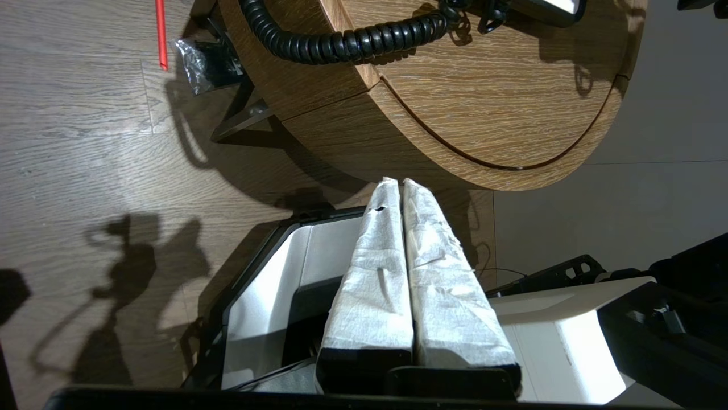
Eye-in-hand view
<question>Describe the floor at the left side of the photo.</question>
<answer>It is a wood-plank floor with shadows cast across it.</answer>
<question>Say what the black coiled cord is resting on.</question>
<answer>the round wooden table</answer>
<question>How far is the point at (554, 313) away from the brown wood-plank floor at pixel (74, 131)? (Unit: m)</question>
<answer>Close to 0.75m.</answer>
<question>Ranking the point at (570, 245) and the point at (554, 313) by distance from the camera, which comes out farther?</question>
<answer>Probably the point at (570, 245).</answer>
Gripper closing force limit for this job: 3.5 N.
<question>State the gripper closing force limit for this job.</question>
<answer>The gripper closing force limit is 3.5 N.</answer>
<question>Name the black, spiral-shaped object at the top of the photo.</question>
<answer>a coiled cord</answer>
